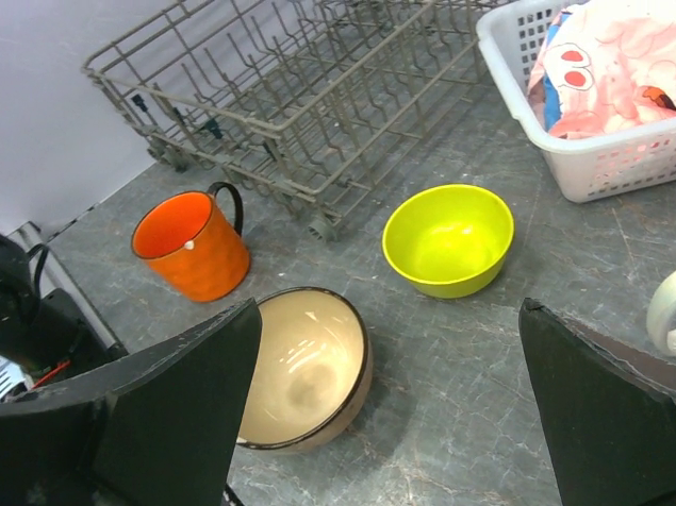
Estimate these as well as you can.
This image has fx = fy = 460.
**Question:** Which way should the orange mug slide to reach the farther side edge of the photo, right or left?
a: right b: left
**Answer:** a

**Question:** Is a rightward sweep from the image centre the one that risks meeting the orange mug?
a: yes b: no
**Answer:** b

